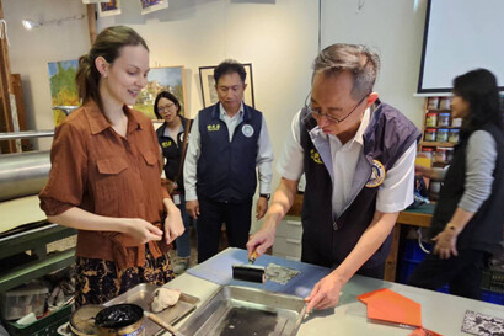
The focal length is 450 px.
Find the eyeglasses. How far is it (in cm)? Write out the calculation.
Pixel: (330, 116)
Opposite edges: (309, 111), (358, 107)
Size in pixels = √((358 - 309)² + (111 - 107)²) = 49 px
Actual size ≈ 13.1 cm
Distance from the camera = focal length × actual size / size in pixels = 450 × 13.1 / 49 = 120.3 cm
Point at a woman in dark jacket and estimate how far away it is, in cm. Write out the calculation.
Pixel: (468, 192)
Opposite edges: (454, 293), (486, 69)
Size in pixels = √((486 - 454)² + (293 - 69)²) = 226 px
Actual size ≈ 89.4 cm
Distance from the camera = focal length × actual size / size in pixels = 450 × 89.4 / 226 = 178.0 cm
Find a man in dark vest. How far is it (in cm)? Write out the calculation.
Pixel: (343, 172)
Opposite edges: (331, 305), (358, 47)
Size in pixels = √((358 - 331)² + (305 - 47)²) = 259 px
Actual size ≈ 72.9 cm
Distance from the camera = focal length × actual size / size in pixels = 450 × 72.9 / 259 = 126.7 cm
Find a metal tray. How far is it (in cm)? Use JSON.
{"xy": [244, 330], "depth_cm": 114.4}
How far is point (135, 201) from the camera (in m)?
1.34
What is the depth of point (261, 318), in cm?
119.6
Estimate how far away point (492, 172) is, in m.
1.74
